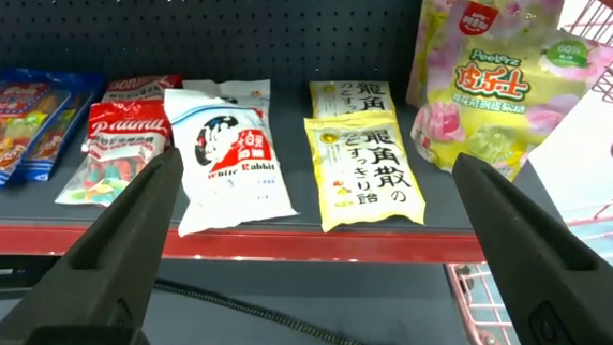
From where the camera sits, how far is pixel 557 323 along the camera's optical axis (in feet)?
0.261

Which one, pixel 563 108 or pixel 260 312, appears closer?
pixel 563 108

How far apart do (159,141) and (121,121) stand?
0.193ft

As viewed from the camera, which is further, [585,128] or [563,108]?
[585,128]

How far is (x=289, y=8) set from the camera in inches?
17.21

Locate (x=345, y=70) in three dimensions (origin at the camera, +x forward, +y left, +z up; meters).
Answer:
(0.501, -0.054, 0.143)

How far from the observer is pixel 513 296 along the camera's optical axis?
0.096 m

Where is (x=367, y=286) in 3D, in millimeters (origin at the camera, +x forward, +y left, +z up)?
(624, -106, -202)

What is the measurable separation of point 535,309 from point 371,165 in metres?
0.307

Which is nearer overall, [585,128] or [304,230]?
[304,230]

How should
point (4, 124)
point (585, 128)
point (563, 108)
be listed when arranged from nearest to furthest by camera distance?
1. point (563, 108)
2. point (4, 124)
3. point (585, 128)

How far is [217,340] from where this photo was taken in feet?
1.860

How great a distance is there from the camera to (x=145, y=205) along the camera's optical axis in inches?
3.81

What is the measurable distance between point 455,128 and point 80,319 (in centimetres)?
38.4

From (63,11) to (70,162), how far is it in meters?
0.194

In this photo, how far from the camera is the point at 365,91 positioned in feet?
1.577

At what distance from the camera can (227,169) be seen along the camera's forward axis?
1.187ft

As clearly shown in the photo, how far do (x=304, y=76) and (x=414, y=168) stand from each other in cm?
20.5

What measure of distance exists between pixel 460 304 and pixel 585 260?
59.6cm

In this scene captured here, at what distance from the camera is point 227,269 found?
0.644 meters

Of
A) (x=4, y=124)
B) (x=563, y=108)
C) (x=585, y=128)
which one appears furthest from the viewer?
(x=585, y=128)

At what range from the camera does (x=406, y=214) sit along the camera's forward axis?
1.170 ft

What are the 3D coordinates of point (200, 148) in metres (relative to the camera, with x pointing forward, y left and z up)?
(0.379, 0.114, 0.026)
